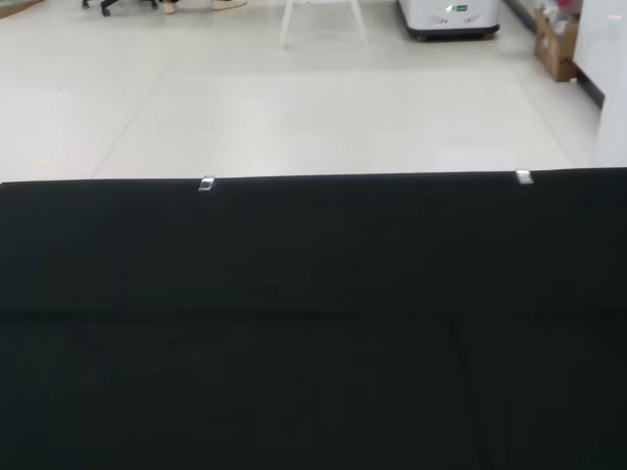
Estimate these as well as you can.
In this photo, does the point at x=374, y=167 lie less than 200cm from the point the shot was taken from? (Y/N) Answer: N.
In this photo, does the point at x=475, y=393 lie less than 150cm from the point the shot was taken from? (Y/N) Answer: Y.
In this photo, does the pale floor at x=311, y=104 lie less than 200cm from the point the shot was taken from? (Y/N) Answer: N.
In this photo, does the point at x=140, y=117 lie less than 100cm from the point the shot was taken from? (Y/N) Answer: N.
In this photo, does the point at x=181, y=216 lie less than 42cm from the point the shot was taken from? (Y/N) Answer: N.
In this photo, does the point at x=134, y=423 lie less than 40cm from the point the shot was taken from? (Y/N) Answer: N.
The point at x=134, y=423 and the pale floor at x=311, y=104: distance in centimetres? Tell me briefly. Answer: As the crow flies, the point at x=134, y=423 to the pale floor at x=311, y=104 is 240cm.
